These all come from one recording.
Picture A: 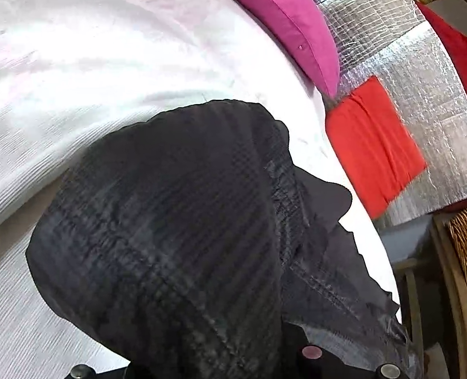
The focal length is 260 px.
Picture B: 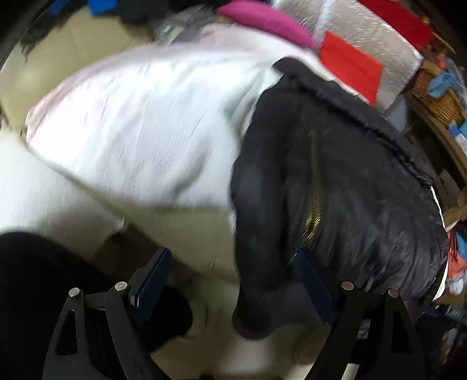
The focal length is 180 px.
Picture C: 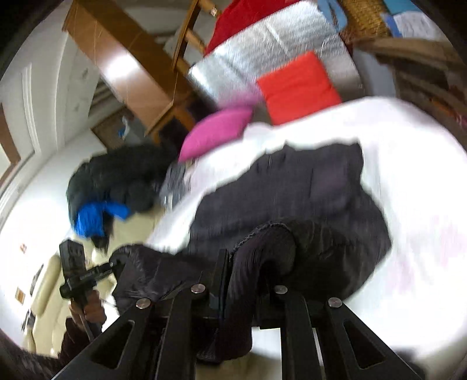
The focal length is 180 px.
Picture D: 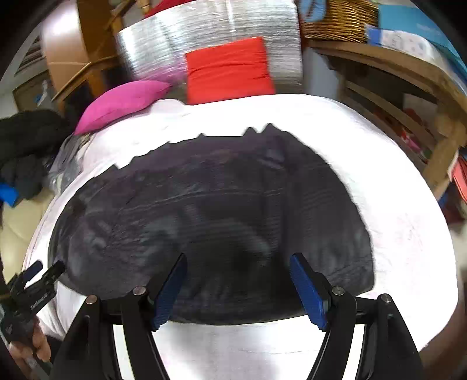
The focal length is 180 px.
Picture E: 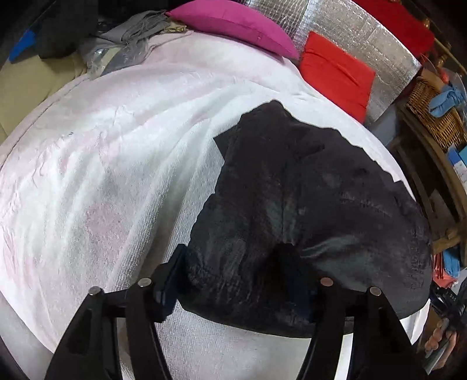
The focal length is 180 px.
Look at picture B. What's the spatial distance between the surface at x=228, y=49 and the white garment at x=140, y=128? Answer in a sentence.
The actual distance between the surface at x=228, y=49 and the white garment at x=140, y=128 is close to 438mm.

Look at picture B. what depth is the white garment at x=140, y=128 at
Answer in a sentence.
The range from the camera to the white garment at x=140, y=128 is 166mm.

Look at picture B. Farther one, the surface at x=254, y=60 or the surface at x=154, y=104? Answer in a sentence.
Of the surface at x=254, y=60 and the surface at x=154, y=104, the one with the larger depth is the surface at x=254, y=60.

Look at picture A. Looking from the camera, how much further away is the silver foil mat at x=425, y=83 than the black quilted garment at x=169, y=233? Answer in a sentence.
How much farther the silver foil mat at x=425, y=83 is than the black quilted garment at x=169, y=233 from the camera: 637mm.

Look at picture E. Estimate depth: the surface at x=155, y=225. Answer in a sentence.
The scene depth at the surface at x=155, y=225 is 137mm.

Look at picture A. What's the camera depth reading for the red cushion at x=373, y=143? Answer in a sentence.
The distance from the camera to the red cushion at x=373, y=143 is 766mm.

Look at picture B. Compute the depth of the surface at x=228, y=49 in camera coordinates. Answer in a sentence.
The distance from the camera to the surface at x=228, y=49 is 389mm.

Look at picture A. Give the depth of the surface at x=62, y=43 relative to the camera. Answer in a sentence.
From the look of it, the surface at x=62, y=43 is 191mm from the camera.

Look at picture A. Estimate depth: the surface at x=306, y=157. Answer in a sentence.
Seen from the camera, the surface at x=306, y=157 lies at a depth of 492mm.

